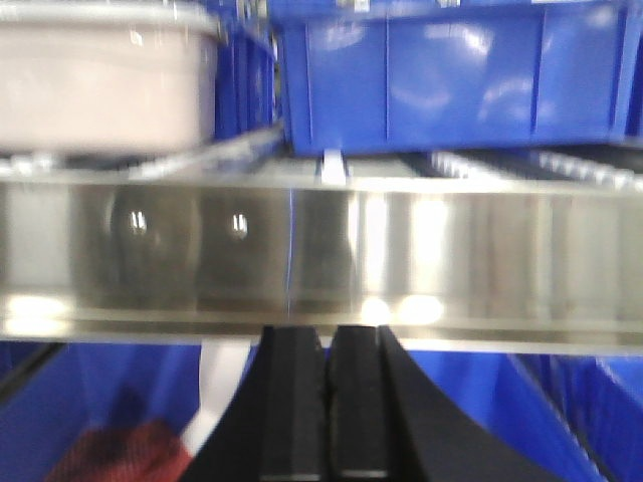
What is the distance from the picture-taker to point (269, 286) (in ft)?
0.91

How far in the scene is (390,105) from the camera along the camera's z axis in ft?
2.04

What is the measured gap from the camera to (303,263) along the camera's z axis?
273mm

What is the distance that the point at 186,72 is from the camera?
51.8 cm

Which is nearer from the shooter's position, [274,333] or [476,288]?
[274,333]

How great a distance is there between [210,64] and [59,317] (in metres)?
0.39

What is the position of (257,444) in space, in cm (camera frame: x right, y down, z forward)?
(-1.0, 3.3, 7.5)

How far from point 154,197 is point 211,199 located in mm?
30

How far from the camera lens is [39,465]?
2.495 ft

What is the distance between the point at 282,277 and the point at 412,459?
0.21 m

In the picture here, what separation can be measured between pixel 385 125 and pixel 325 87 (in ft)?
0.29

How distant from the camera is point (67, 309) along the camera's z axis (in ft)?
0.92

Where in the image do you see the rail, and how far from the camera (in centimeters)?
(322, 261), 27.2 centimeters

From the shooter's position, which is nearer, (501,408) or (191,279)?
(191,279)

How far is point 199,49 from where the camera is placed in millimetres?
528

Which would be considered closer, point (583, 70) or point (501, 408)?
point (583, 70)

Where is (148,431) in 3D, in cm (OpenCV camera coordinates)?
(-30.1, 36.2, 87.5)

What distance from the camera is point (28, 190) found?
0.882 ft
